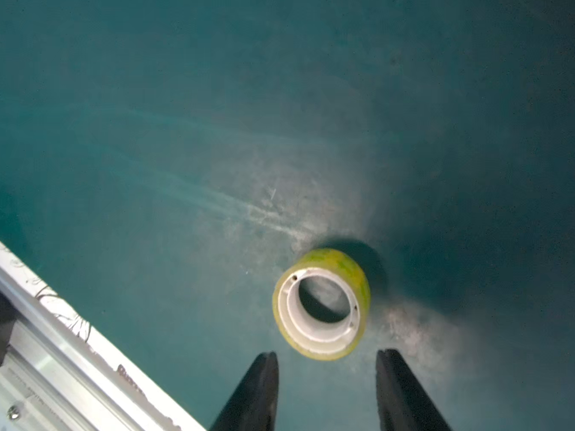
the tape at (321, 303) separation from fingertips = 4.3 cm.
